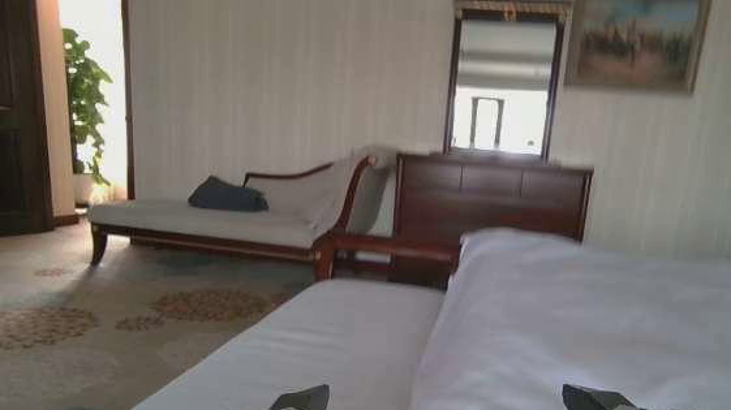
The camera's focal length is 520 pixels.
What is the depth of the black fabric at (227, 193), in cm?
337.6
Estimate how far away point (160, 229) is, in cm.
311.9
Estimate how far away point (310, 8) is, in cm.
343.4
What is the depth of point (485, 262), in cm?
128.5
